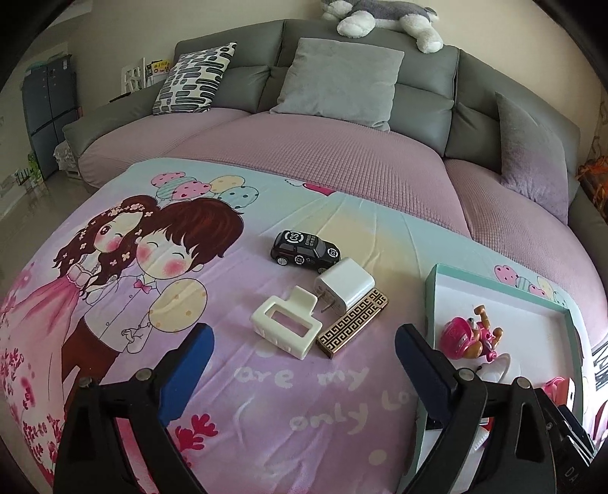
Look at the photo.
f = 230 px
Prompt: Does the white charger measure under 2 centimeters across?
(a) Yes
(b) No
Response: b

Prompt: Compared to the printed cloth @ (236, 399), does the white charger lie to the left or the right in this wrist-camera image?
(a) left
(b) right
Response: b

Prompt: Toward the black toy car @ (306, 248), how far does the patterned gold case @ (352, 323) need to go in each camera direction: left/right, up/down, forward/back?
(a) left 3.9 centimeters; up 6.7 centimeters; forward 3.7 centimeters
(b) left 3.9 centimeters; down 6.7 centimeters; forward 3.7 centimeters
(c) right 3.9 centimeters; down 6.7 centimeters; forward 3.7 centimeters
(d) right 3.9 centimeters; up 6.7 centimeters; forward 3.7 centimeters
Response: a

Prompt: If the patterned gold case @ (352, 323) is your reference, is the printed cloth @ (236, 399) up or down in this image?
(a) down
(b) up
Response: a

